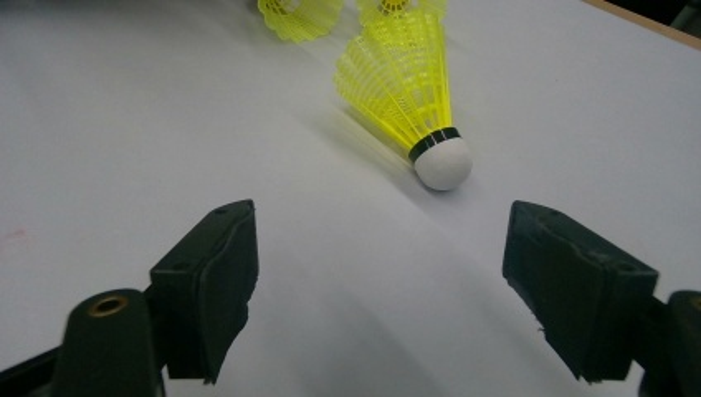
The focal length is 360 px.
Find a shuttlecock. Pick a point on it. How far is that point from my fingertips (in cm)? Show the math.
Where the fingertips would meet: at (378, 219), depth ~ 11.2 cm
Shuttlecock: at (303, 20), depth ~ 26.0 cm
Ahead = object depth - fingertip depth = 26.0 - 11.2 = 14.8 cm
Right of the fingertips ~ -4.2 cm
Down from the fingertips ~ -13.5 cm
Straight-line distance = sqrt(ahead**2 + right**2 + down**2) = sqrt(14.8**2 + (-4.2)**2 + (-13.5)**2) = 20.5 cm
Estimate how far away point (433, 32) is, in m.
0.175
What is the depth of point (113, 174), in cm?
16.5
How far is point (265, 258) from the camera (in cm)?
14.7
